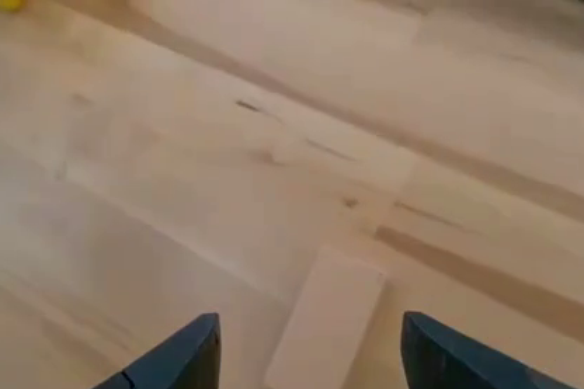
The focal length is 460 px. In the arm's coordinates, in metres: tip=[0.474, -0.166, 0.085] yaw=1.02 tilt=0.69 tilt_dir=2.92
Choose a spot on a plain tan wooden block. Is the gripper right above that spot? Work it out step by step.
Plain tan wooden block: at (324, 334)
Going straight down, the gripper lands at: (349, 353)
Error right in the picture: about -0.009 m
Error up in the picture: about 0.007 m
Picture right, in the arm's axes = (cos(yaw), sin(yaw)) = (cos(1.02), sin(1.02)) = (0.523, 0.852)
Picture up, in the arm's axes = (-sin(yaw), cos(yaw)) = (-0.852, 0.523)
Move = error right * picture right + error up * picture up = -0.009 * (0.523, 0.852) + 0.007 * (-0.852, 0.523) = (-0.011, -0.004) m
Goal = tip + move = (0.474, -0.166) + (-0.011, -0.004) = (0.463, -0.170) m
Length of the move = sqrt((-0.011)^2 + (-0.004)^2) = 0.012 m
Lined up (within 0.02 m)? 0.012 < 0.02, so yes
